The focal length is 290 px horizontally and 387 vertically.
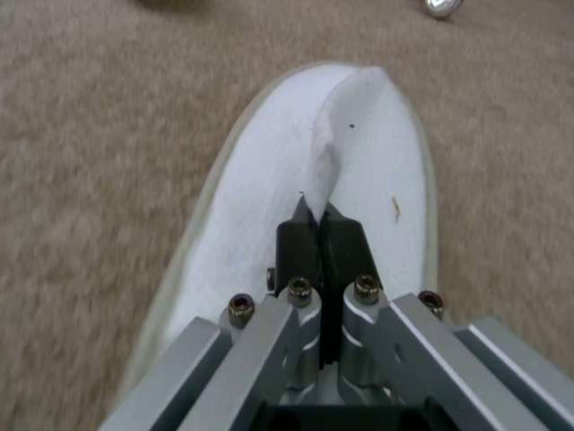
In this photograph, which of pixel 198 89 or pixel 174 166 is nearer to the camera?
pixel 174 166

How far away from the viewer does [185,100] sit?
0.640 feet

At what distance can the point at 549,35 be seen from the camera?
0.42 m

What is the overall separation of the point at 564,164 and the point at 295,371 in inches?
9.38

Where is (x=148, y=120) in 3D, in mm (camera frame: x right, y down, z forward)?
(-85, -45, 177)

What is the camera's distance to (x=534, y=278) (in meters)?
0.14

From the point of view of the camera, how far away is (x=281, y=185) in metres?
0.14

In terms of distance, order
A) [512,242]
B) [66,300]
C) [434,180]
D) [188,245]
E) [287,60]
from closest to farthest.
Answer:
[66,300], [188,245], [512,242], [434,180], [287,60]

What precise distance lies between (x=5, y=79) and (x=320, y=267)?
0.698ft

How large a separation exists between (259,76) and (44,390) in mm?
196

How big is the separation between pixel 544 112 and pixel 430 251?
21.1cm

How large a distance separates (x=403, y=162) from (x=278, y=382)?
0.415ft

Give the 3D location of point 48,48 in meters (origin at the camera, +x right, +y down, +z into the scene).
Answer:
(-0.172, -0.091, 0.206)

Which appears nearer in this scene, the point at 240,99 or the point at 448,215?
the point at 448,215

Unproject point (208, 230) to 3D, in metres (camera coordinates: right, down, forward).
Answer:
(-0.037, 0.005, 0.136)

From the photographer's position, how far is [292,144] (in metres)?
0.15

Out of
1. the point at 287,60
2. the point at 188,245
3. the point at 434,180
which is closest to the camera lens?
the point at 188,245

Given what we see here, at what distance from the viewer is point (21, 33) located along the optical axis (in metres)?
0.21

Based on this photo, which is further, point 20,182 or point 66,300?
point 20,182

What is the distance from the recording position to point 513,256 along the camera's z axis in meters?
0.15

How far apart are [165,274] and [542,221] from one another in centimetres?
20.8

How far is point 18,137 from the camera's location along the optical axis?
0.495 feet

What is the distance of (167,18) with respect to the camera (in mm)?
271
